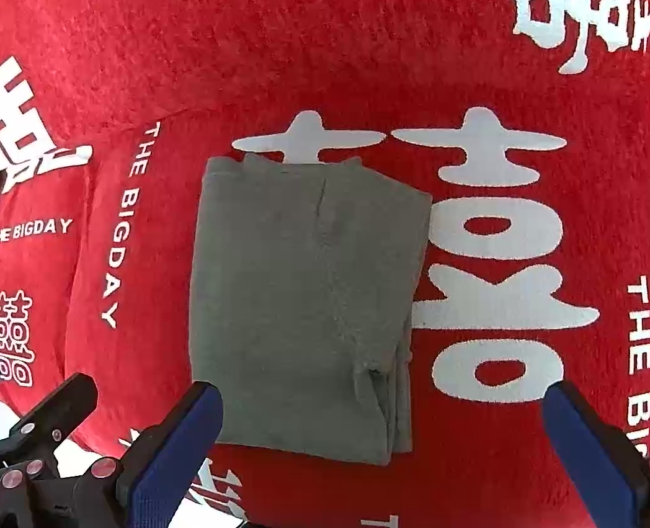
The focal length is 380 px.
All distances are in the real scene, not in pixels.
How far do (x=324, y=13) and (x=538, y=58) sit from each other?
0.203 m

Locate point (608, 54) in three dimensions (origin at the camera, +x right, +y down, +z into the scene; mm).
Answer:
(258, -206, 246)

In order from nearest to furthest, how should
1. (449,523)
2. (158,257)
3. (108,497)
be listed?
1. (108,497)
2. (449,523)
3. (158,257)

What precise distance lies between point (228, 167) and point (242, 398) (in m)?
0.236

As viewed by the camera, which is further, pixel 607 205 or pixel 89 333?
pixel 89 333

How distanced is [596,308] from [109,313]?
0.563m

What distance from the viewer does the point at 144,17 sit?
30.3cm

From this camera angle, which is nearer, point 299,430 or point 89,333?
point 299,430

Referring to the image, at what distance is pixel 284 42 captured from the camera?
0.319 meters

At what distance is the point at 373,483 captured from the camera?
320mm

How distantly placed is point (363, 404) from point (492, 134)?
298mm

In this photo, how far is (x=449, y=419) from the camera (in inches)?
12.01

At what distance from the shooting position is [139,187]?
48.3 centimetres

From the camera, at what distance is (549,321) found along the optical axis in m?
0.298

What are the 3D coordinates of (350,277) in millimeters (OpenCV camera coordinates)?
(20, 11, 311)

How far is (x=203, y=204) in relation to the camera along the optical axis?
0.384 meters

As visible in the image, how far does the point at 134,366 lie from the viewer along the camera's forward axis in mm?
415

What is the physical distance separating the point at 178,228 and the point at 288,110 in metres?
0.190

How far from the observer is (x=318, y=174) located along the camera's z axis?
0.356 m

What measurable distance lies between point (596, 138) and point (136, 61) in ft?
1.705

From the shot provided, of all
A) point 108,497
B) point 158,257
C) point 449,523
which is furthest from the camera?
point 158,257

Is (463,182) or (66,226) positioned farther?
(66,226)

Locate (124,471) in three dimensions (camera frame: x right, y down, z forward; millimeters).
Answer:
(-51, 49, 74)
